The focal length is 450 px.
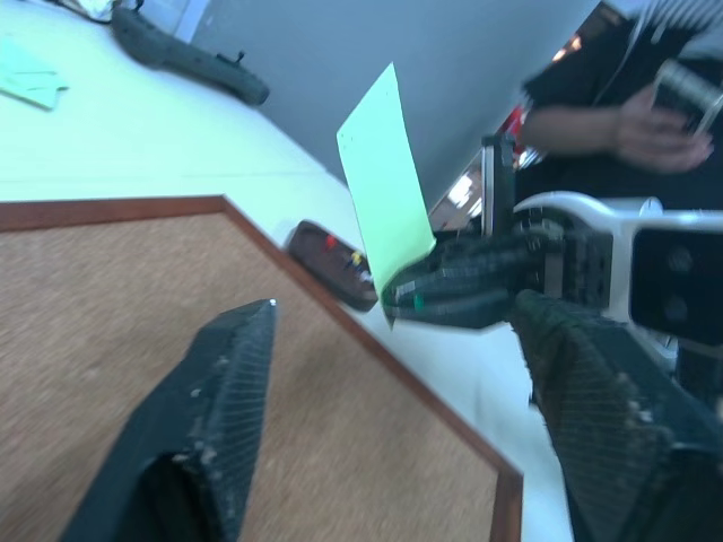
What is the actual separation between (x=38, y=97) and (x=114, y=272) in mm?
213

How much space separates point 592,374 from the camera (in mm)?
69

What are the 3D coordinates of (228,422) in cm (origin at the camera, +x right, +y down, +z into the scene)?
(-2.0, 2.2, 6.6)

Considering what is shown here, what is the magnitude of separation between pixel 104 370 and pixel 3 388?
0.032 metres

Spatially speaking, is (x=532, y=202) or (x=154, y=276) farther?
(x=154, y=276)

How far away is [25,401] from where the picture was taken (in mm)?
143

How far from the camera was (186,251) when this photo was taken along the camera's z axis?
26.3 cm

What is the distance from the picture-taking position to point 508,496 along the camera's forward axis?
0.270m

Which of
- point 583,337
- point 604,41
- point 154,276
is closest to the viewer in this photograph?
point 583,337

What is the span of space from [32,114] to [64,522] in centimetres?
29.8

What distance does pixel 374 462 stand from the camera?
22.1 cm

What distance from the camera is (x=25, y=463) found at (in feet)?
0.427

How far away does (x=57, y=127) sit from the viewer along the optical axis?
1.030 ft

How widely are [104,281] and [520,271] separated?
7.20 inches

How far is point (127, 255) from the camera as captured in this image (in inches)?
8.97

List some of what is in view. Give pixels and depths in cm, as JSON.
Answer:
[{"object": "tray", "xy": [329, 263], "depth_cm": 37.9}]

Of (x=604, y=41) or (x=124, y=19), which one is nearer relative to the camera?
(x=124, y=19)

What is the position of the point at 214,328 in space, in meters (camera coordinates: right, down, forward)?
(-0.027, 0.010, 0.081)
